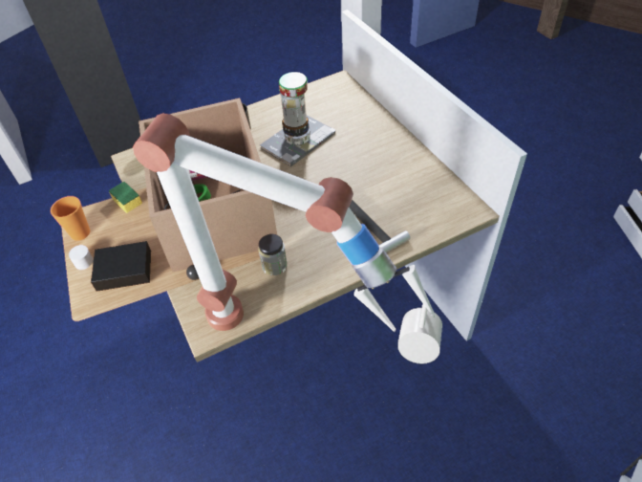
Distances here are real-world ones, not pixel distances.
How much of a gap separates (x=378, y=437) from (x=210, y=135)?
1.113 meters

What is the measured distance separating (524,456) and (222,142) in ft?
4.468

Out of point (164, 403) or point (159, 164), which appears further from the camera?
point (164, 403)

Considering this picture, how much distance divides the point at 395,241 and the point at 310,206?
520 millimetres

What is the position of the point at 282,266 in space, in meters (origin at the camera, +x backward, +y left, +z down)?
(-1.438, 0.101, 0.066)

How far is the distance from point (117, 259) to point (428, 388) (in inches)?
44.54

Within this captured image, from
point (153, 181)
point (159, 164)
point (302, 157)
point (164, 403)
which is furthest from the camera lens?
point (164, 403)

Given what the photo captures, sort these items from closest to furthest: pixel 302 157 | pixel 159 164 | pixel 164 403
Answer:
pixel 159 164 → pixel 302 157 → pixel 164 403

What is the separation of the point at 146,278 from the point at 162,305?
2.635 ft

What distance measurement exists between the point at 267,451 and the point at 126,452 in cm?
47.9

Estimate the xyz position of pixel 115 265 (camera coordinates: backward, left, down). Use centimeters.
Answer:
(-145.0, 55.2, 6.5)

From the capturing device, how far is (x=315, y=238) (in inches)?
60.46

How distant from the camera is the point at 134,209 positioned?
1645 mm

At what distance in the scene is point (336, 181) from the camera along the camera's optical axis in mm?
1034

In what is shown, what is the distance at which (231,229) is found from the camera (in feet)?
4.671

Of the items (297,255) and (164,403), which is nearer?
(297,255)

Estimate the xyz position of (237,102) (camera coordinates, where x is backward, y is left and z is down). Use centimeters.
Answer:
(-159.6, 24.4, -40.2)

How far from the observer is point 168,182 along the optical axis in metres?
0.999

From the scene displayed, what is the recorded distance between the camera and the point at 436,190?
64.23 inches

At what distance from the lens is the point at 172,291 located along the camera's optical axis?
1.441m

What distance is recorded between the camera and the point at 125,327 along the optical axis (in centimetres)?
215.1

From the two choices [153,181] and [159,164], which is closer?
[159,164]

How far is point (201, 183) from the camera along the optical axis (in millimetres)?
1520
